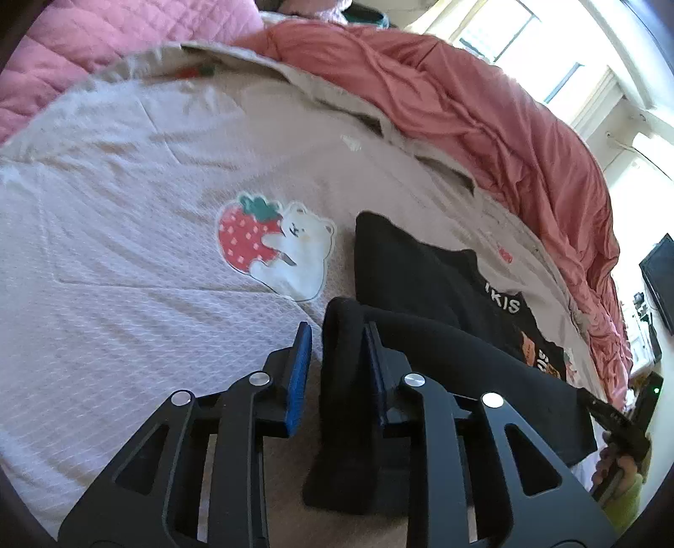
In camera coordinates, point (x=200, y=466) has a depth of 4.9 centimetres.
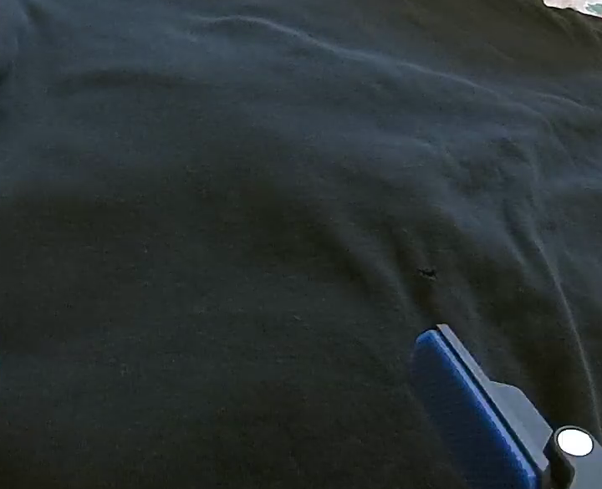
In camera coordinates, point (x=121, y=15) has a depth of 21.7 centimetres.
